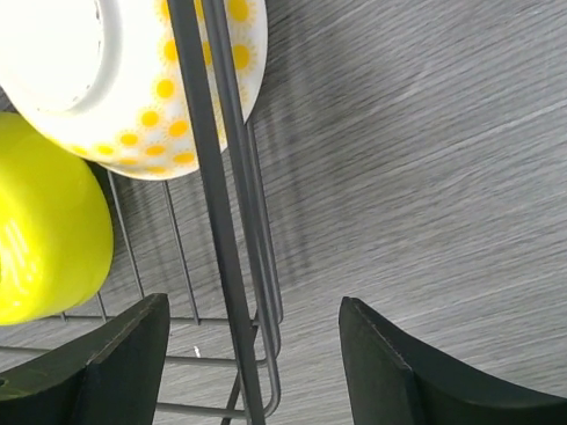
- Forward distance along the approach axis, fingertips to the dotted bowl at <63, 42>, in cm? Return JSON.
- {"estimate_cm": 5.7}
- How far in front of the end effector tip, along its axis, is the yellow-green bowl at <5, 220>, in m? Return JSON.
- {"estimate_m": 0.048}
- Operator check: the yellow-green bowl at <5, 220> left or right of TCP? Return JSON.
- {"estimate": "left"}
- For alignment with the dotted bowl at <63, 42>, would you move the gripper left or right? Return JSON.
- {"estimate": "left"}
